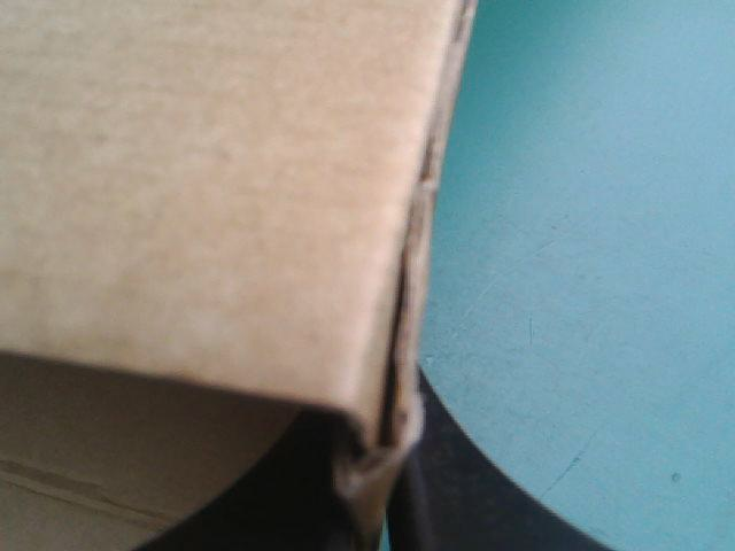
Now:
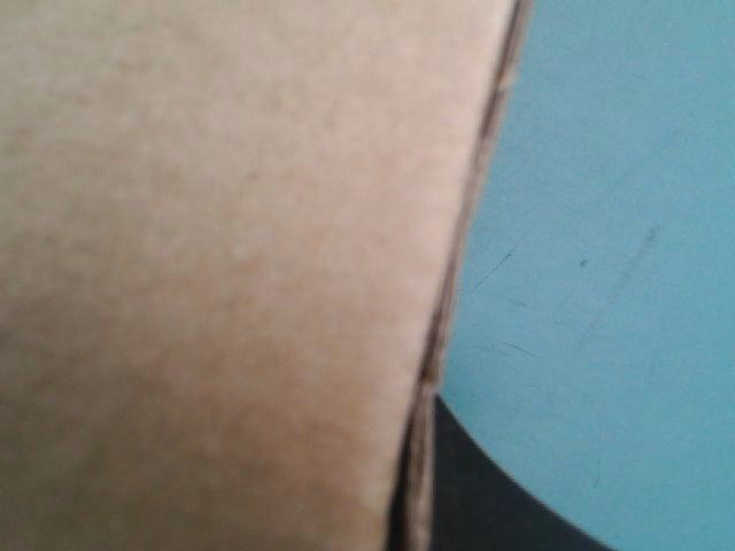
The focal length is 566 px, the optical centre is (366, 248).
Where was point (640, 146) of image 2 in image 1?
[728, 358]
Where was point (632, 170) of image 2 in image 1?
[724, 385]
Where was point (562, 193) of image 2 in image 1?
[644, 406]
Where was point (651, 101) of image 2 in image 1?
[732, 309]
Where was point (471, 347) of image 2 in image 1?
out of view
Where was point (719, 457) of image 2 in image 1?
out of view
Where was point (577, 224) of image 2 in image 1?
[667, 447]
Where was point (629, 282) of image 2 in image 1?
out of view
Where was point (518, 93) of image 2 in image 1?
[581, 288]
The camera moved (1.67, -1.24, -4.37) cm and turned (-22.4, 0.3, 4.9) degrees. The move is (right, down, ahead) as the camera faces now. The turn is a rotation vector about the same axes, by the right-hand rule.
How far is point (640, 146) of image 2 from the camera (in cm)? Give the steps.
Same point in image 1: (728, 358)
Lens distortion: small
With the camera's turn undone = (728, 358) rotated by (22.4, -0.3, -4.9) degrees = (727, 102)
Disparity in x = 727 - 640 = 87 px
Pixels from centre = 727 - 366 = 361 px
Depth = (focal length * move right - pixels from centre * move ahead) / disparity = (566 * 1.67 - 361 * (-4.37)) / 87 = (945.22 - (-1577.57)) / 87 = 2522.79 / 87 = 29.0 cm
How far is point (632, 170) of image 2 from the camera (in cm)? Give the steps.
Same point in image 1: (724, 385)
Lens distortion: small
With the camera's turn undone = (724, 385) rotated by (22.4, -0.3, -4.9) degrees = (718, 130)
Disparity in x = 718 - 632 = 86 px
Pixels from centre = 718 - 366 = 352 px
Depth = (focal length * move right - pixels from centre * move ahead) / disparity = (566 * 1.67 - 352 * (-4.37)) / 86 = (945.22 - (-1538.24)) / 86 = 2483.46 / 86 = 28.9 cm
